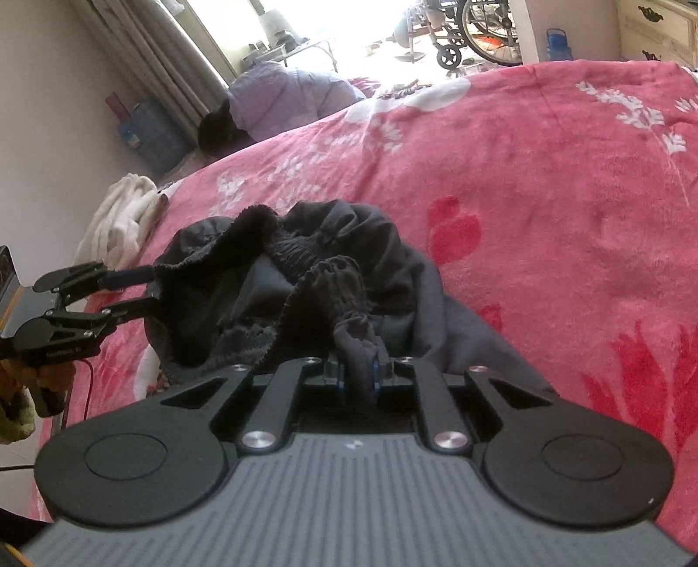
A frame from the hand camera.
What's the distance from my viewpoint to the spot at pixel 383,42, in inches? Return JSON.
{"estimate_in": 73.5}
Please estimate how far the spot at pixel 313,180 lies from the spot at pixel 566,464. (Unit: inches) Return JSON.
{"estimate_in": 15.5}
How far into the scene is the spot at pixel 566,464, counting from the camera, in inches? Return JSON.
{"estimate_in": 1.7}
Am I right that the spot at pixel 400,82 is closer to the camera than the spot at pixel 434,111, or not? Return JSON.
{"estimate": false}
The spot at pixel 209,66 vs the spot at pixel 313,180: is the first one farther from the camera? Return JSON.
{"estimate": true}
